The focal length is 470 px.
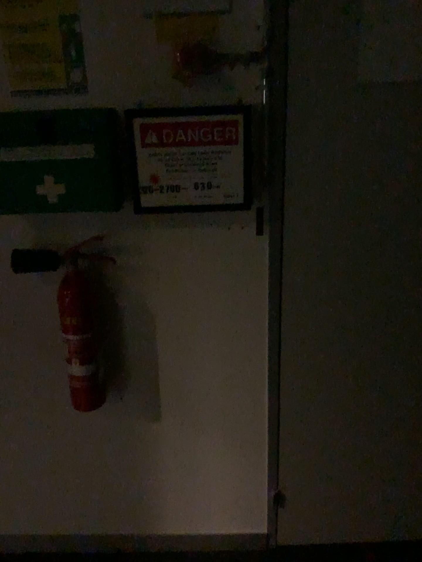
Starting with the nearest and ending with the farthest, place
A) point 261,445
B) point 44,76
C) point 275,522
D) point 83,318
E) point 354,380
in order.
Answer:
point 44,76, point 83,318, point 354,380, point 261,445, point 275,522

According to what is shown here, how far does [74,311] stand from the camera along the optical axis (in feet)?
4.23

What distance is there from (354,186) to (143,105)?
23.3 inches

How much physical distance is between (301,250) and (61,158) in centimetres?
68

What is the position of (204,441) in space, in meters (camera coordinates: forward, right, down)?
(1.57, -0.02, 0.56)

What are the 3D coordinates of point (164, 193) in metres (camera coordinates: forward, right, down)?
(1.20, -0.12, -0.21)

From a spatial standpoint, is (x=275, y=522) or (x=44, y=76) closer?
(x=44, y=76)

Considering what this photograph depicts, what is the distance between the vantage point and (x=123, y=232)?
4.30ft

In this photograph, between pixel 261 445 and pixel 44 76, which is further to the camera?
pixel 261 445

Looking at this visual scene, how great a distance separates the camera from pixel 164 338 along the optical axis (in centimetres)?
143

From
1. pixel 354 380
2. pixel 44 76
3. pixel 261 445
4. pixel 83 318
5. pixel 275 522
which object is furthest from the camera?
pixel 275 522

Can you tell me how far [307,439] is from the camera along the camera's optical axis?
1.56 metres

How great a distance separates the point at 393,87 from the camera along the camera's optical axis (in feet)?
3.81

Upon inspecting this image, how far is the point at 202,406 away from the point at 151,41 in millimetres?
1074

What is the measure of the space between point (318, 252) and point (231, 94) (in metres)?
0.49

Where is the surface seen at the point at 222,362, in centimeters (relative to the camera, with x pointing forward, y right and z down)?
(146, 4, 27)

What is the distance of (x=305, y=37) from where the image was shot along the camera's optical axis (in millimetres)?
1126

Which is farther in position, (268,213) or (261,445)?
(261,445)

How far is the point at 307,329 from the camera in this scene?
1.41m

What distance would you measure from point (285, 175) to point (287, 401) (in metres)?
0.72

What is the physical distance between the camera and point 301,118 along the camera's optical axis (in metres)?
1.19

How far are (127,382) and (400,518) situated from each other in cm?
111

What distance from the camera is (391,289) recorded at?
136 centimetres
